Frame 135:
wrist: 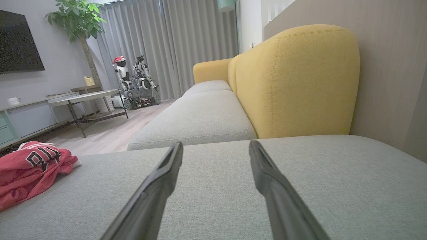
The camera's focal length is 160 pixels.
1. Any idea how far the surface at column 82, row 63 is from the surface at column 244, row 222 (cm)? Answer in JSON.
{"result_cm": 394}
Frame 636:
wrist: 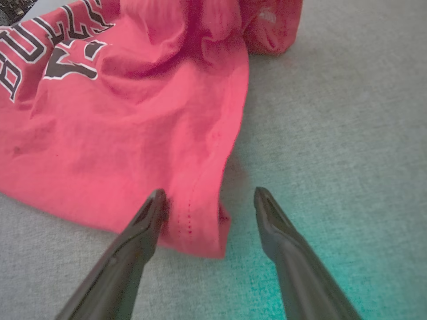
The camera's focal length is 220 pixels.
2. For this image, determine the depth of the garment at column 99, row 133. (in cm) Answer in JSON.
{"result_cm": 13}
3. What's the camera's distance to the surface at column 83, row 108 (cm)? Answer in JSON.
{"result_cm": 14}
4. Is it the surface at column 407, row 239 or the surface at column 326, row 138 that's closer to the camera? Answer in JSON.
{"result": "surface at column 407, row 239"}
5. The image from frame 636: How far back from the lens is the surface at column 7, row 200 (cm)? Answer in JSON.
{"result_cm": 14}
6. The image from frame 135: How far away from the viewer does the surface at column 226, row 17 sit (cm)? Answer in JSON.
{"result_cm": 323}
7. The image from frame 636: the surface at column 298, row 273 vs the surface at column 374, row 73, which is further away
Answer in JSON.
{"result": "surface at column 374, row 73"}
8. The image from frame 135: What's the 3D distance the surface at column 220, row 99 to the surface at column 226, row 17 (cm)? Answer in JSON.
{"result_cm": 295}
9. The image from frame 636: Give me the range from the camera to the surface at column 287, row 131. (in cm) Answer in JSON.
{"result_cm": 13}
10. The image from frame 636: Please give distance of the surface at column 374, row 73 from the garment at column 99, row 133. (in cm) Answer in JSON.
{"result_cm": 17}
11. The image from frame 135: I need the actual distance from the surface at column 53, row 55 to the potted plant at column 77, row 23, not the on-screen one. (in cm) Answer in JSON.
{"result_cm": 66}
